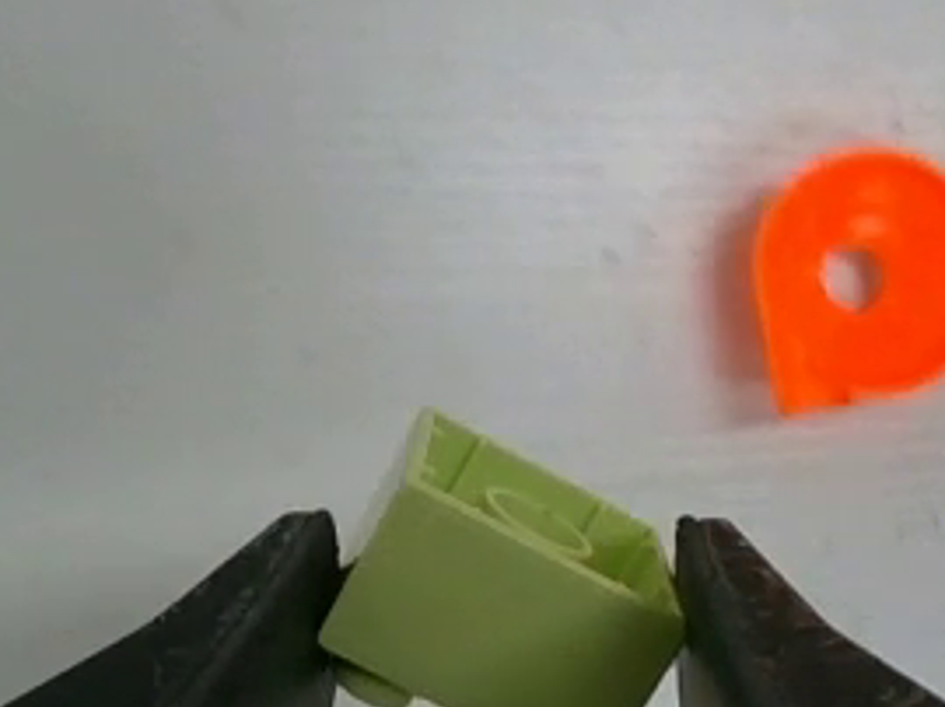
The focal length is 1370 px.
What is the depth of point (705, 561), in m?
0.125
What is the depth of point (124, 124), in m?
0.254
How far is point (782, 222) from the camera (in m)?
0.256
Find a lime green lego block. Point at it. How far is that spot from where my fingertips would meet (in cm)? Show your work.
Where the fingertips would meet: at (501, 547), depth ≈ 14.9 cm
Lime green lego block: at (519, 628), depth ≈ 13.3 cm
Ahead = object depth − fingertip depth = 13.3 − 14.9 = -1.6 cm
Right of the fingertips ≈ 0.2 cm
Down from the fingertips ≈ 0.6 cm
Straight-line distance = √(ahead² + right² + down²) = √((-1.6)² + 0.2² + 0.6²) = 1.7 cm
